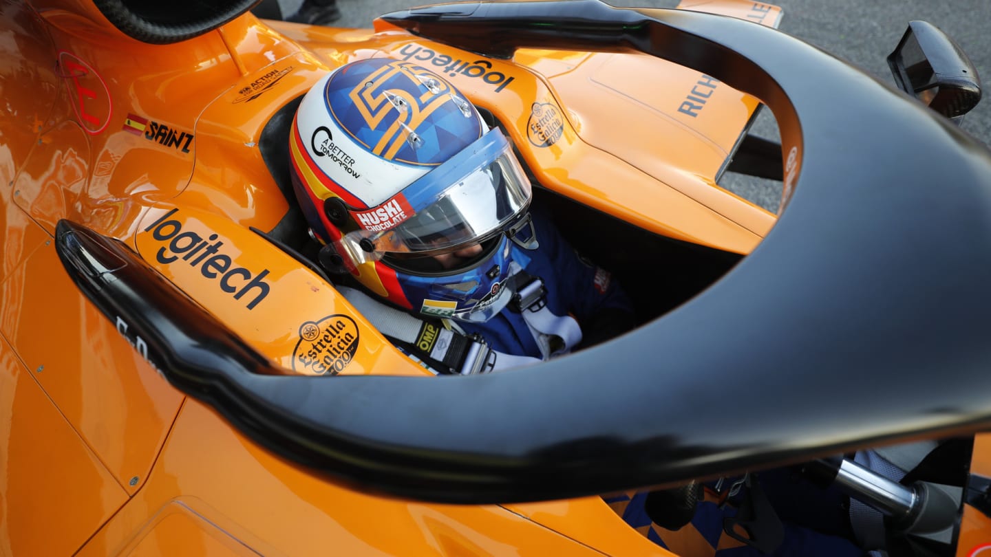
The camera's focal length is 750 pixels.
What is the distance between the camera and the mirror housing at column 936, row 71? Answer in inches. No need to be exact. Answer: approx. 35 inches
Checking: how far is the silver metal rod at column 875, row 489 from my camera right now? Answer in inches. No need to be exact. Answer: approx. 29 inches
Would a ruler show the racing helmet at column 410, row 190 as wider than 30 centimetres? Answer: nope
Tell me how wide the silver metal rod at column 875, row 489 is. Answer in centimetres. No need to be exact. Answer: approx. 3 centimetres
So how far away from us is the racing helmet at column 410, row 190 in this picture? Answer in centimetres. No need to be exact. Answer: approx. 83 centimetres
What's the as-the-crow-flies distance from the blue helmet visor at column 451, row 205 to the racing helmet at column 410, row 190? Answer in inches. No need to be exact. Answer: approx. 2 inches
